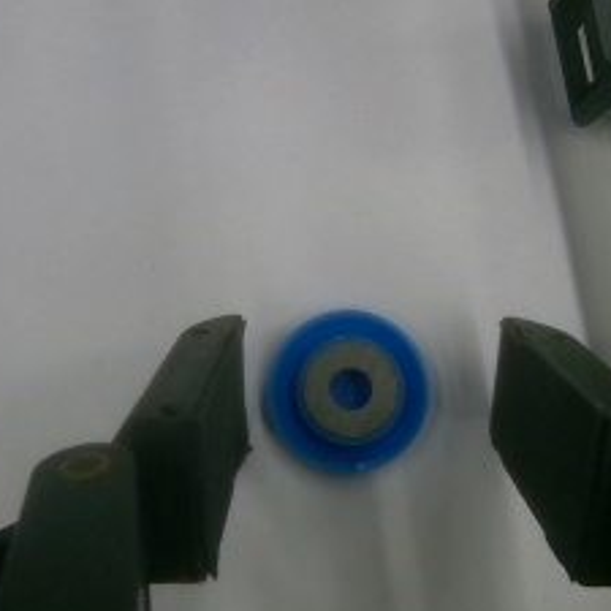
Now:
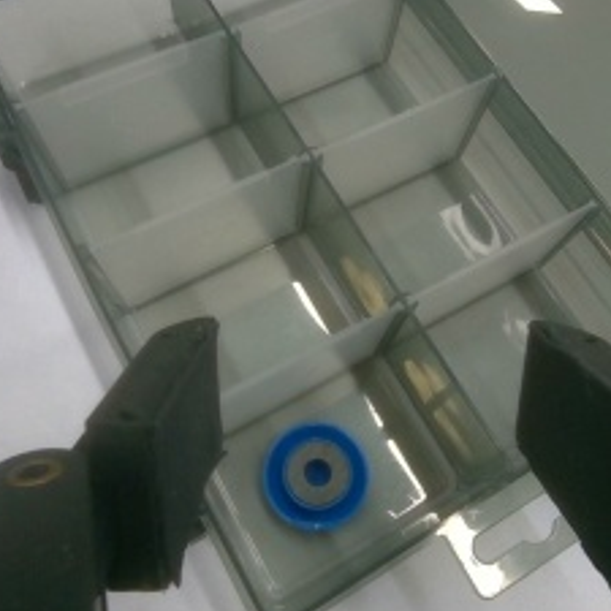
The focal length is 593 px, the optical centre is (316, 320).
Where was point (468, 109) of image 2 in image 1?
out of view
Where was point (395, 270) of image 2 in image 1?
out of view
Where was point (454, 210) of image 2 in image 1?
out of view
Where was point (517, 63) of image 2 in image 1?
out of view
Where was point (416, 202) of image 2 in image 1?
out of view
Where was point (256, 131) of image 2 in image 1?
out of view
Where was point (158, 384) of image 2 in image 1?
on the gripper
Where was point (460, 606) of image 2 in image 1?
out of view
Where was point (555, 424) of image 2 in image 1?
on the gripper
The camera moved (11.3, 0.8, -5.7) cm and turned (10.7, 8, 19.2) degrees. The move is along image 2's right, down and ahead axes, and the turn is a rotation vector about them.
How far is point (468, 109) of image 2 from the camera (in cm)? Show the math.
In image 1: out of view, so can't triangulate
Estimated depth: about 18.1 cm
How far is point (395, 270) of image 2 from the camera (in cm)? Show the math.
In image 1: out of view, so can't triangulate
Estimated depth: about 19.5 cm
